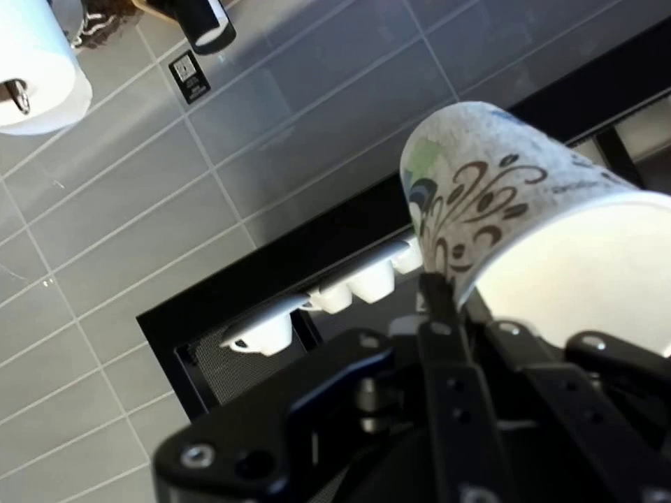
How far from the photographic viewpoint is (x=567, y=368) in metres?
0.101

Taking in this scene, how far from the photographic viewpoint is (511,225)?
14.1 cm

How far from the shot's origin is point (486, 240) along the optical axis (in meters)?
0.144

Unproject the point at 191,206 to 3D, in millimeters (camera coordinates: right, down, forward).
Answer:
(-223, -70, 799)

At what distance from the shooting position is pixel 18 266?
35.79 inches

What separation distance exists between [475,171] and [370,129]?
555 mm

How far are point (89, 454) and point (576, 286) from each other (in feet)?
3.156

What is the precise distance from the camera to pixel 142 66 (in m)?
0.790

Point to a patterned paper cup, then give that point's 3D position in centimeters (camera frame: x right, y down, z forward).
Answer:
[493,189], at (4.8, -1.9, 15.5)

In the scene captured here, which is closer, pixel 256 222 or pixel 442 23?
pixel 442 23

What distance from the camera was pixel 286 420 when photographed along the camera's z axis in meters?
0.094

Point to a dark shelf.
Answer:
(318,248)

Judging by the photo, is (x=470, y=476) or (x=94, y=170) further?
(x=94, y=170)

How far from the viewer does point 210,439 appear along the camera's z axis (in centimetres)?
8.9

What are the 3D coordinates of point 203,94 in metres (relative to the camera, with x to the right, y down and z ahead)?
(-0.196, -0.233, 0.769)

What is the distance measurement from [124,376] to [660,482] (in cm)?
91.8

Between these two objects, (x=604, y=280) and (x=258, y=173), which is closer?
(x=604, y=280)

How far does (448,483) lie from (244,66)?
752mm

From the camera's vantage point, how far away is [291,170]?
2.444ft
